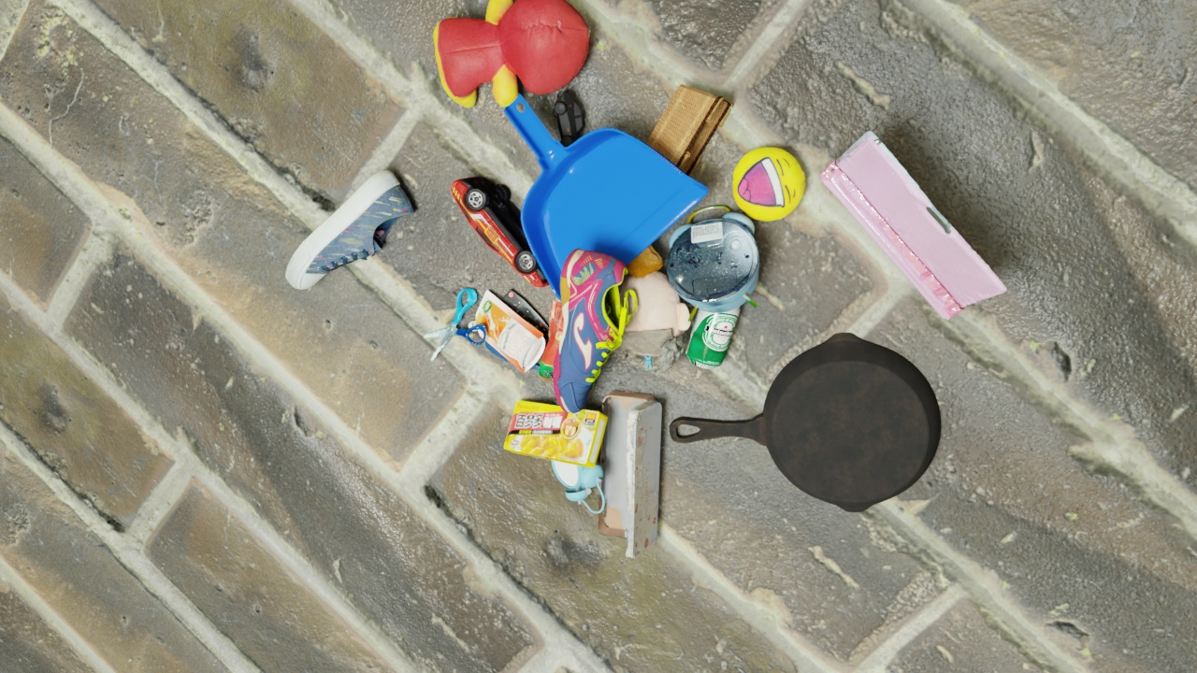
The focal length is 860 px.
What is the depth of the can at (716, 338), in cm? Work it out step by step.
Edges: (740, 309), (693, 364)
Actual size across the view ≈ 9.6 cm
Size in the image = √((740 − 693)² + (364 − 309)²) = 72 px
Distance from the camera = focal length × actual size ÷ size in the image = 860 × 9.6 ÷ 72 = 114.7 cm
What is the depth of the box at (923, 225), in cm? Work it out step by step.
Edges: (844, 152), (976, 302)
Actual size across the view ≈ 23.5 cm
Size in the image = √((976 − 844)² + (302 − 152)²) = 200 px
Distance from the camera = focal length × actual size ÷ size in the image = 860 × 23.5 ÷ 200 = 101.0 cm
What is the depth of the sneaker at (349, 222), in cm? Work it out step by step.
Edges: (295, 288), (402, 186)
Actual size across the view ≈ 21.7 cm
Size in the image = √((402 − 295)² + (288 − 186)²) = 148 px
Distance from the camera = focal length × actual size ÷ size in the image = 860 × 21.7 ÷ 148 = 126.1 cm
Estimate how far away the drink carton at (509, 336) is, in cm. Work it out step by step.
Edges: (476, 309), (540, 359)
Actual size across the view ≈ 11.6 cm
Size in the image = √((540 − 476)² + (359 − 309)²) = 81 px
Distance from the camera = focal length × actual size ÷ size in the image = 860 × 11.6 ÷ 81 = 123.2 cm
